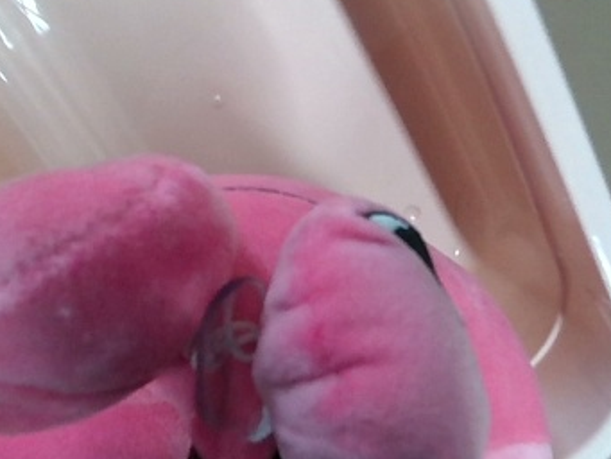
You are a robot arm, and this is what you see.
Input: Where in the image can you see the toy?
Output: (x=240, y=346)
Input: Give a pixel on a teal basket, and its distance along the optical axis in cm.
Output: There isn't a teal basket in this view.
